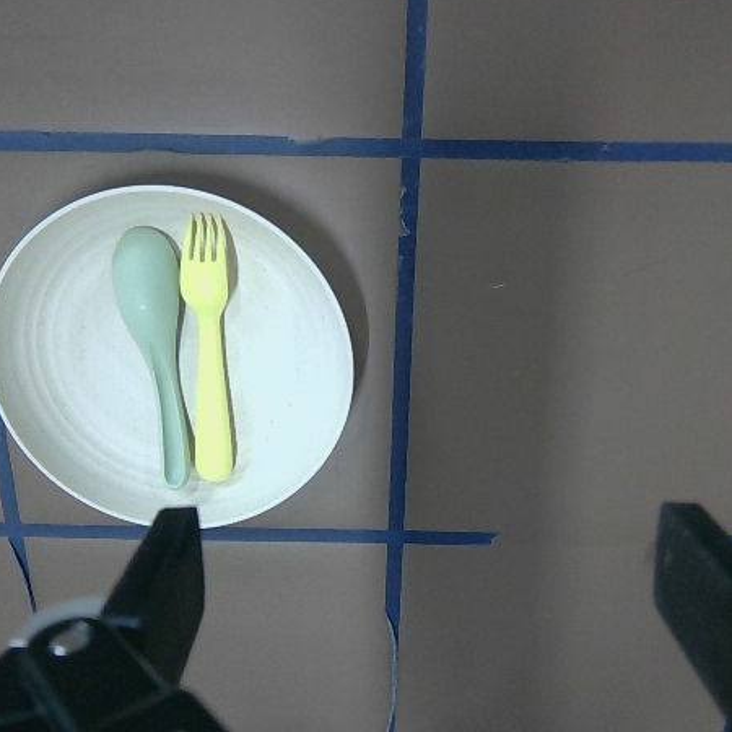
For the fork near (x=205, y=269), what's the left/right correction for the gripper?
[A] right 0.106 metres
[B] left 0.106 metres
[B]
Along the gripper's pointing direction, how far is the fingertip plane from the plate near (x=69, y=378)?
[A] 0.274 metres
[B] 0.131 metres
[A]
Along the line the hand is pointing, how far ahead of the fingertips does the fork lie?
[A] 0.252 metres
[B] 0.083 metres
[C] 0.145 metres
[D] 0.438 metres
[A]
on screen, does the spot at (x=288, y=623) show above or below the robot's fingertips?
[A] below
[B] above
[A]
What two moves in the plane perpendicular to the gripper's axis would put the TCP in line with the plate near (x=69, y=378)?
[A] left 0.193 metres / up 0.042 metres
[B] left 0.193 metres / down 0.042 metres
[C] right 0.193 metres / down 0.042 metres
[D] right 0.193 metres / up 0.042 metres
[B]
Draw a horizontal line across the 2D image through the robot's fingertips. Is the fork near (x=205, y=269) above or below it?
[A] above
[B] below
[A]
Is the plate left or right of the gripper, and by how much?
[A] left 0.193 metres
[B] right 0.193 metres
[A]
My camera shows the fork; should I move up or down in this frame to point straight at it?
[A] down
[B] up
[B]
